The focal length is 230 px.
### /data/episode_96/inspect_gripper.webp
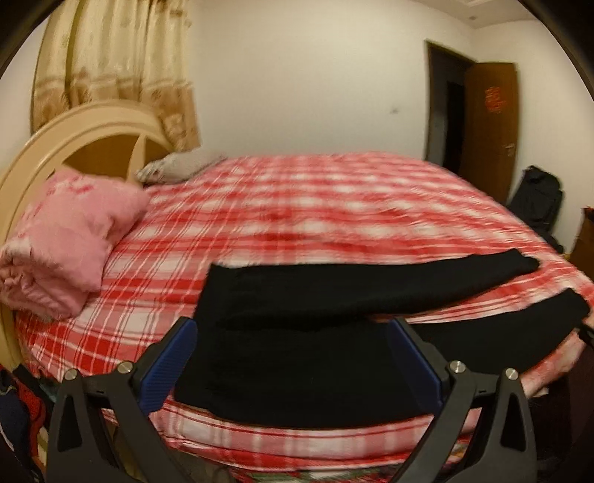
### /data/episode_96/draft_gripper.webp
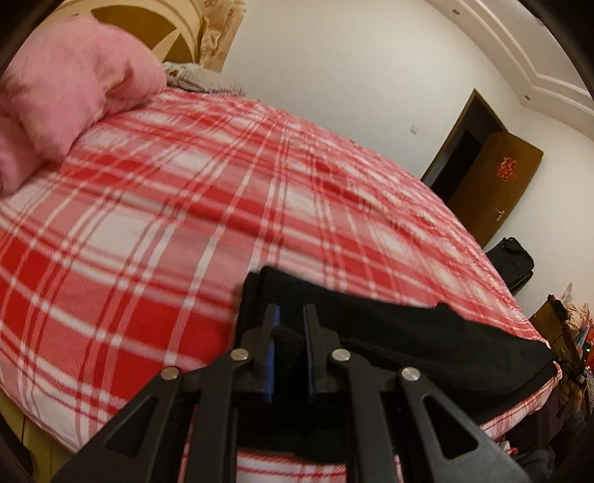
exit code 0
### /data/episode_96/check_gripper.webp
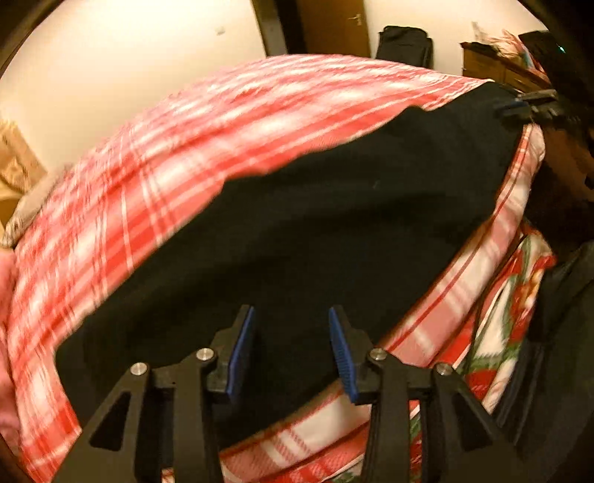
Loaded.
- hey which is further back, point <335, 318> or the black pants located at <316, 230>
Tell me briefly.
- The black pants located at <316, 230> is further away.
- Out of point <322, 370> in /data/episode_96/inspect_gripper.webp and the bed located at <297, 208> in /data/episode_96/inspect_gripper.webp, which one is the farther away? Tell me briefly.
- The farther one is the bed located at <297, 208> in /data/episode_96/inspect_gripper.webp.
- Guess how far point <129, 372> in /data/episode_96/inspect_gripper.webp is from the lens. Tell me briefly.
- Looks like 6.4 cm.
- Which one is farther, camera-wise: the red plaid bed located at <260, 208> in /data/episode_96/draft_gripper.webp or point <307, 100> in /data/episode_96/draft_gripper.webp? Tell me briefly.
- I'd go with point <307, 100> in /data/episode_96/draft_gripper.webp.
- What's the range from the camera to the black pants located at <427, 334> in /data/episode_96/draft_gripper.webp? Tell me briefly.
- I'd estimate 19.3 cm.
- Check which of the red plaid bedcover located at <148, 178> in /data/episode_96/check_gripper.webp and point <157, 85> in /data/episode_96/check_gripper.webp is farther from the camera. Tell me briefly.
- Point <157, 85> in /data/episode_96/check_gripper.webp is further.
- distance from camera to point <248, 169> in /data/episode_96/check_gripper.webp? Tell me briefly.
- 24.0 cm or so.
